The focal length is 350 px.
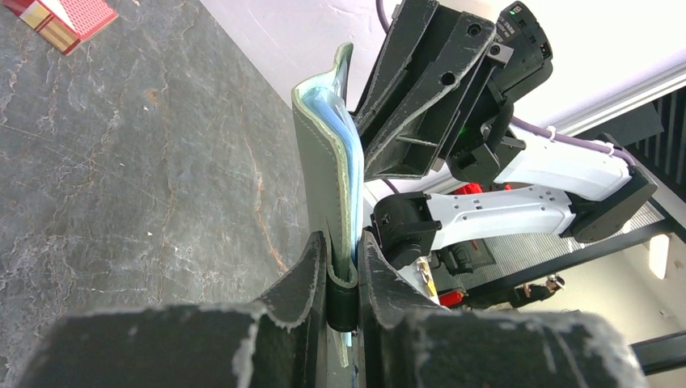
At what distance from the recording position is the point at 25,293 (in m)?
0.18

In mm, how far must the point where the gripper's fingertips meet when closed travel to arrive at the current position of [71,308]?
164

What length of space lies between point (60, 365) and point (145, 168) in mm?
288

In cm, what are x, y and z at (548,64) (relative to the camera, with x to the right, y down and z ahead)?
(16.4, -10.7, 28.3)

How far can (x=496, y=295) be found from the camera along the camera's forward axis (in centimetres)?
435.3

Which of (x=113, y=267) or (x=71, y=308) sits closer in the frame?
(x=71, y=308)

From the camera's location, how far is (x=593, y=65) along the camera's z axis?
654mm

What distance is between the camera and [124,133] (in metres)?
0.28

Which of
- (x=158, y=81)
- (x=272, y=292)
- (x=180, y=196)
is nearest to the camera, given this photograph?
(x=272, y=292)

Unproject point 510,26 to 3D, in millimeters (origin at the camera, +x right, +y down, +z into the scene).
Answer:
(125, -130, 267)

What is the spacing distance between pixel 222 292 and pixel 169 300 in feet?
0.17

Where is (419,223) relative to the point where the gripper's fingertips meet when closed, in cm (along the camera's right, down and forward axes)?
(9.1, 1.7, 29.2)

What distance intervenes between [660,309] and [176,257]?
541.8 centimetres

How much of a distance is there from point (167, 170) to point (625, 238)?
4.97m

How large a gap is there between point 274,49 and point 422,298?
1.947 ft

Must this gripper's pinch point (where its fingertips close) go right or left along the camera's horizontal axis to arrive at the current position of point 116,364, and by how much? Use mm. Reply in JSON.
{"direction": "left", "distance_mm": 18}

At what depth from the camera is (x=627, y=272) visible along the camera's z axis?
4140mm

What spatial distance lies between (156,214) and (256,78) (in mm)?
346

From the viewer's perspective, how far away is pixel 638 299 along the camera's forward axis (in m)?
4.07

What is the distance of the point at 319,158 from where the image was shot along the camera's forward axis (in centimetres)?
11.4

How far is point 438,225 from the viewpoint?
17.30 inches

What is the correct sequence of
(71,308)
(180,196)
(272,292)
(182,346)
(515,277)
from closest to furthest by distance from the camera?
(182,346) < (272,292) < (71,308) < (180,196) < (515,277)

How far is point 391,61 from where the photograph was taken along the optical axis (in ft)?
0.66

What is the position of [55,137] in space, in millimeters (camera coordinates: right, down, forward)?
(-191, -37, 226)

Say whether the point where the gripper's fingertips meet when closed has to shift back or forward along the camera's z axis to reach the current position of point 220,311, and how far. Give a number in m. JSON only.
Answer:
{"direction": "back", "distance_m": 0.116}

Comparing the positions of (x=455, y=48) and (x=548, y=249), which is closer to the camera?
(x=455, y=48)
